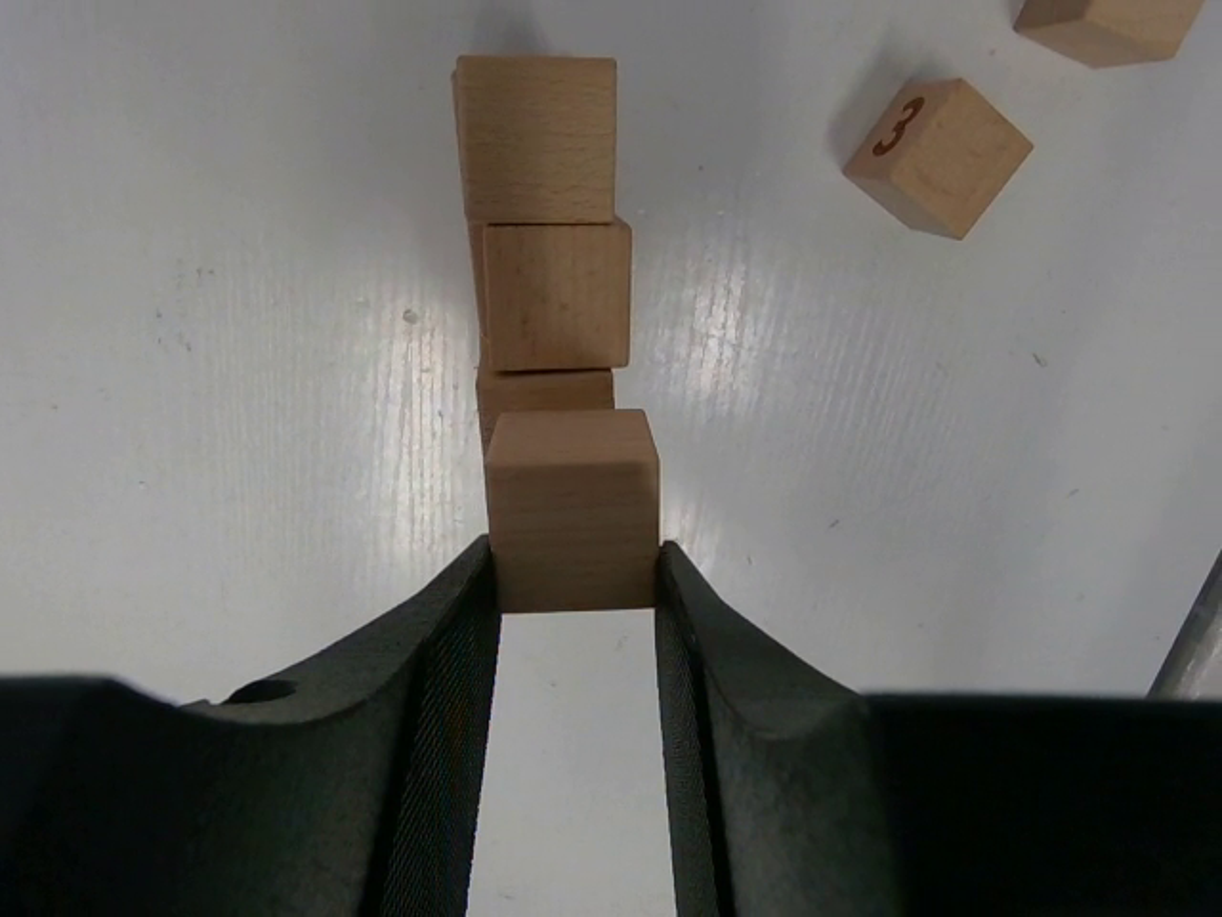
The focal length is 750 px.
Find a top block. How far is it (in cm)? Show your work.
Pixel: (537, 115)
Opposite edges: (459, 139), (615, 139)
Size in pixels = 615 - 459 = 156 px
True size ~ 3.0 cm
Distance from the camera = focal length * true size / size in pixels = 750 * 3.0 / 156 = 14.4 cm
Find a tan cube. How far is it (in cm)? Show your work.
Pixel: (587, 390)
Opposite edges: (480, 411), (613, 398)
Size in pixels = sqrt((613 - 480)**2 + (411 - 398)**2) = 134 px
True size ~ 2.9 cm
Distance from the camera = focal length * true size / size in pixels = 750 * 2.9 / 134 = 16.2 cm
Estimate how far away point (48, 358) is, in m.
0.218
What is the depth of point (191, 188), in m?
0.204
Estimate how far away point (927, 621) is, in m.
0.295
